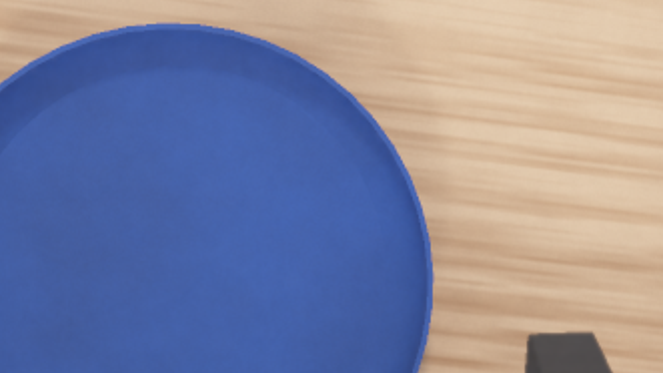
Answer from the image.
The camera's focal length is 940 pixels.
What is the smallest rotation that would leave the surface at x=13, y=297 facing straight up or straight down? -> 0 degrees.
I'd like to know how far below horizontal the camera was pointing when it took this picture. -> 82 degrees.
